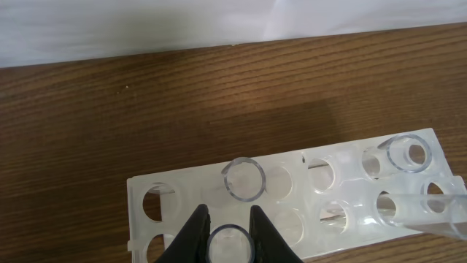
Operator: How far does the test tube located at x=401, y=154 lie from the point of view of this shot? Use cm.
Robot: The test tube located at x=401, y=154 sits about 13.5 cm away.
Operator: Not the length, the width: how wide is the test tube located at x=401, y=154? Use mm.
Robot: Just about 20 mm.
